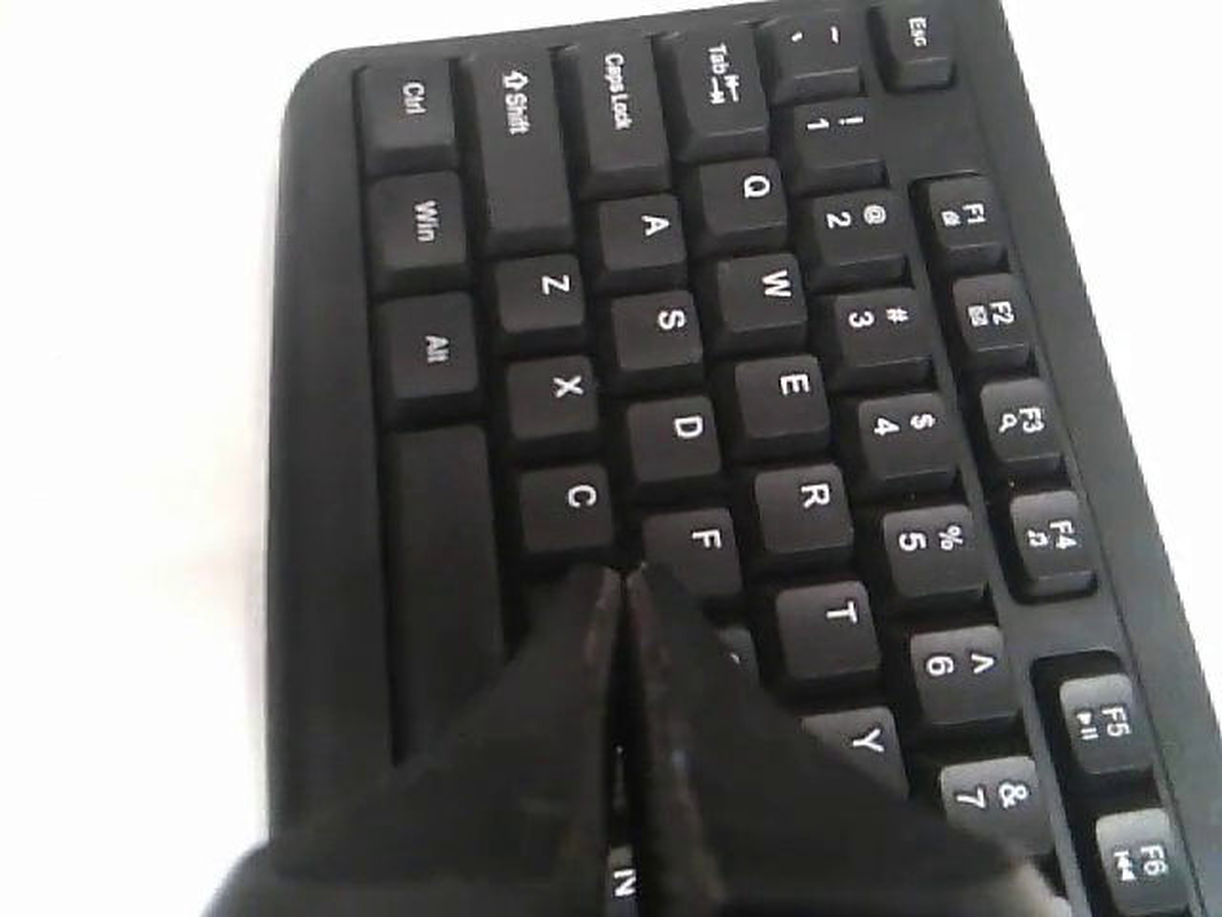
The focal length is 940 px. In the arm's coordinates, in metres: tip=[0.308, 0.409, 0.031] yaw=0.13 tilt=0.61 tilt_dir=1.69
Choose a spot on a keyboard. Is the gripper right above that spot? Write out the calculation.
Keyboard: at (764, 383)
Going straight down, the gripper lands at: (614, 681)
Error right in the image ≈ 0.025 m
Error up in the image ≈ 0.049 m
Image right, in the arm's axes = (cos(yaw), sin(yaw)) = (cos(0.13), sin(0.13)) = (0.992, 0.130)
Image up, in the arm's axes = (-sin(yaw), cos(yaw)) = (-0.130, 0.992)
Move = error right × image right + error up × image up = 0.025 × (0.992, 0.130) + 0.049 × (-0.130, 0.992) = (0.018, 0.052) m
Target = tip + move = (0.308, 0.409) + (0.018, 0.052) = (0.326, 0.461) m
Distance to move = √(0.018² + 0.052²) = 0.055 m
Lined up (within 0.02 m)? 0.055 ≥ 0.02, so no
